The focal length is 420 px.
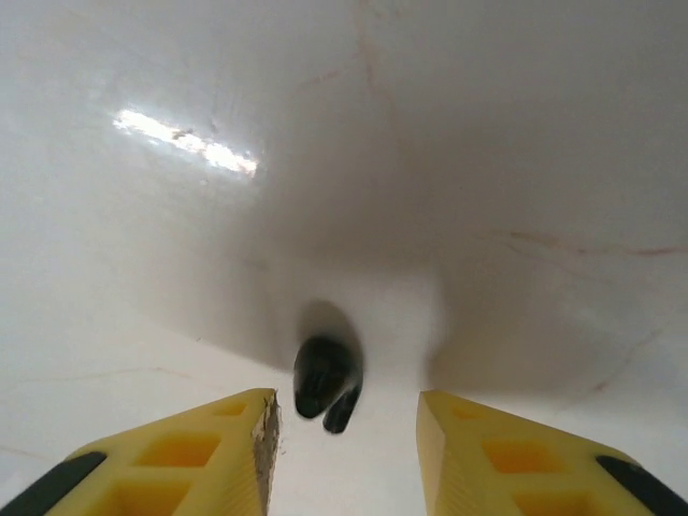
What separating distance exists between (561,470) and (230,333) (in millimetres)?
69

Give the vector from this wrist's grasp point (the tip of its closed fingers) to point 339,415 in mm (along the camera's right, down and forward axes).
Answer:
(-2, 3, 5)

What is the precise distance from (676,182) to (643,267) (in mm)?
16

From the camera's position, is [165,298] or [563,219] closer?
[563,219]

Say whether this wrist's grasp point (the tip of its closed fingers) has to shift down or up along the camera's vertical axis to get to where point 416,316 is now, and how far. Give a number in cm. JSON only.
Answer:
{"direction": "up", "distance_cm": 2.2}

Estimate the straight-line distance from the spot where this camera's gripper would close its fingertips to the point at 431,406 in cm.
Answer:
2.1

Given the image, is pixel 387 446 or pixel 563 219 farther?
pixel 387 446

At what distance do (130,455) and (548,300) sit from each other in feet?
0.25

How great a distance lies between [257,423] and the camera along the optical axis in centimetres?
7.5

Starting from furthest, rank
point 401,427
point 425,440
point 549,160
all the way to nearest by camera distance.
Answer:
point 401,427 > point 425,440 > point 549,160

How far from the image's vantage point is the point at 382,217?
74 mm

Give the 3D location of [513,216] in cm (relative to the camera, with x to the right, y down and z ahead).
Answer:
(2.9, -0.7, 7.1)

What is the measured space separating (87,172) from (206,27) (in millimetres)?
37

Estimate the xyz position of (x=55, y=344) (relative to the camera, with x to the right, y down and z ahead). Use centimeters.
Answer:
(-7.4, 2.3, 10.9)

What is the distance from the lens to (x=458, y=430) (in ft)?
0.23

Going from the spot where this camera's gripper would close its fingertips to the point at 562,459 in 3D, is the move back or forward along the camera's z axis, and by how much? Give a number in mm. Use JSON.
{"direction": "back", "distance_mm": 31}

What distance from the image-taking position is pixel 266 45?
61 millimetres

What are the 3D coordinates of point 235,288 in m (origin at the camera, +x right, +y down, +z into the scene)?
(-0.022, 0.007, 0.089)

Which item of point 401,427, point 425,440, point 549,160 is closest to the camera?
point 549,160

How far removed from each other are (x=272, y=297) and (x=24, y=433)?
0.12 meters

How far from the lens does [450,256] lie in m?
0.08

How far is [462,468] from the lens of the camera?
0.201 ft

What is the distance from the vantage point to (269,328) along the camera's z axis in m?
0.09

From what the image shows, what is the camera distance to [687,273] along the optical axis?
0.237ft

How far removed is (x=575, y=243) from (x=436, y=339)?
0.03m

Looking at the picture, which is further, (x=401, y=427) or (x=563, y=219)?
(x=401, y=427)

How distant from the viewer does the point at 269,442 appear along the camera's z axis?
0.280ft
